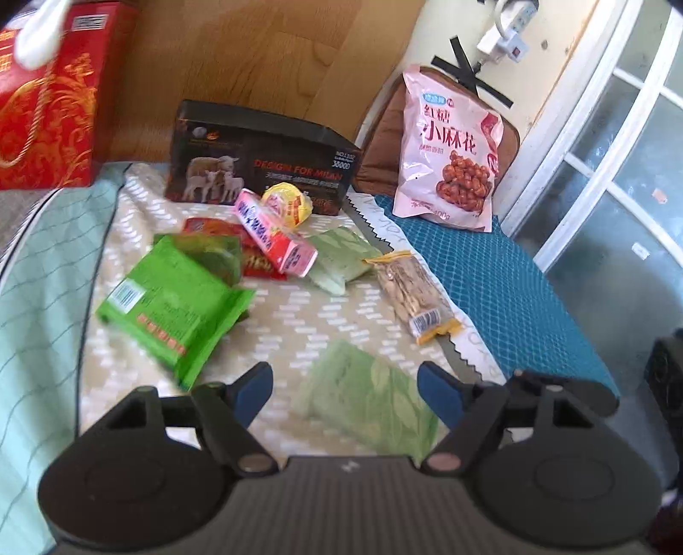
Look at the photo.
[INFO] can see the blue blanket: Yes
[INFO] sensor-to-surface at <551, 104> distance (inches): 20.8
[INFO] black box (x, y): <261, 160>
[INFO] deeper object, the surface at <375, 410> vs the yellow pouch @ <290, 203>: yellow pouch @ <290, 203>
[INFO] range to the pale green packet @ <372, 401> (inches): 7.6
